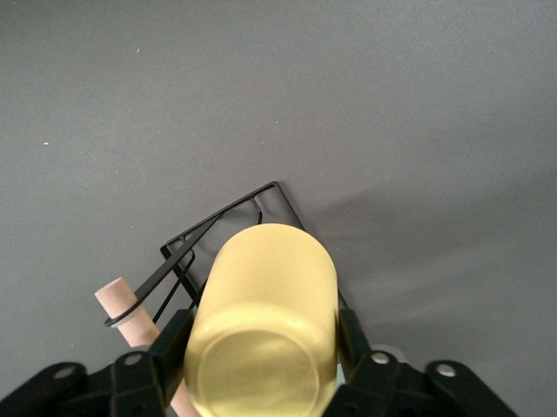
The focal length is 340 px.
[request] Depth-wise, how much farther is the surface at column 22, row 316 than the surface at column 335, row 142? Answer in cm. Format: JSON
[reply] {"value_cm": 6.3}
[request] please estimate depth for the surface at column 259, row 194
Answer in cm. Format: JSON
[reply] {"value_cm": 31.7}
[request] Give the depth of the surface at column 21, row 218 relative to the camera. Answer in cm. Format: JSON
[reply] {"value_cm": 33.9}
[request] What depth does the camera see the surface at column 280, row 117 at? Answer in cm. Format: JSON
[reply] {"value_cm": 30.0}
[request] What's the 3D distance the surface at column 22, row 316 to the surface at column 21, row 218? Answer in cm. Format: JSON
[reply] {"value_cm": 11.3}
